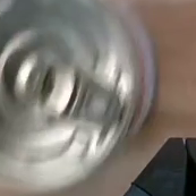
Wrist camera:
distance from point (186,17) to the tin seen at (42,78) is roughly 6.7 cm
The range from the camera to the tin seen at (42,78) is 13.7 cm.
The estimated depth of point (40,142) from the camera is 14.0 cm.
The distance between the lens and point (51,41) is 13.5 cm.
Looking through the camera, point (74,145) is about 13.9 cm away.
